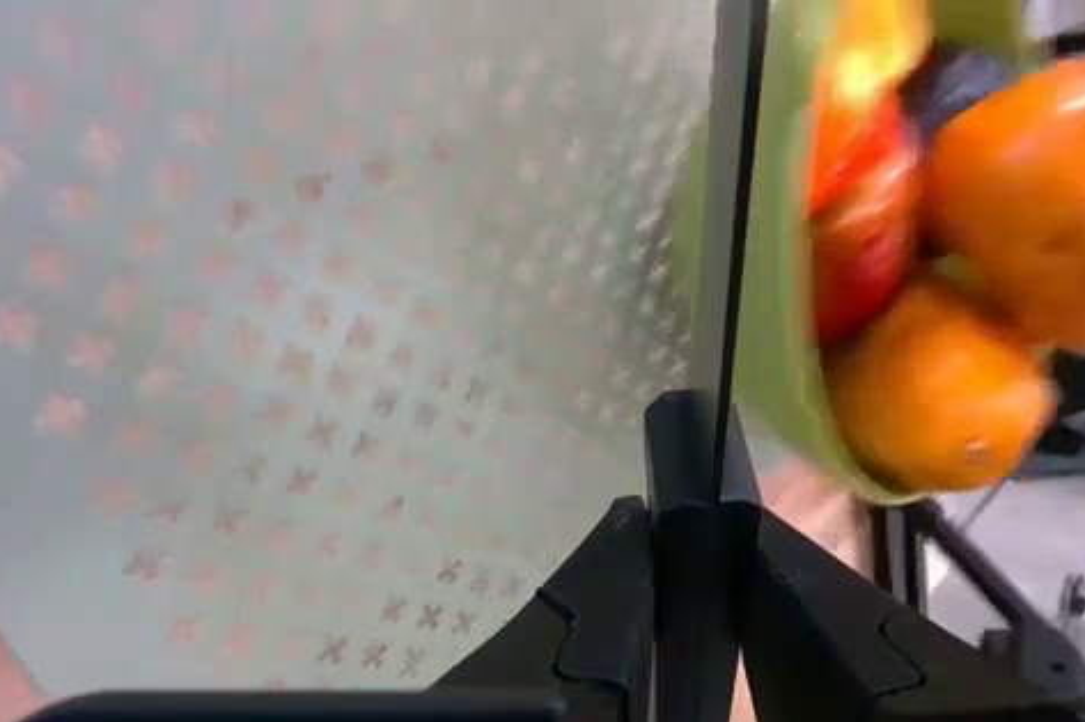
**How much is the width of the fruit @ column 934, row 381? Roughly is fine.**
roughly 0.05 m

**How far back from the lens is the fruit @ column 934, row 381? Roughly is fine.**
roughly 0.18 m

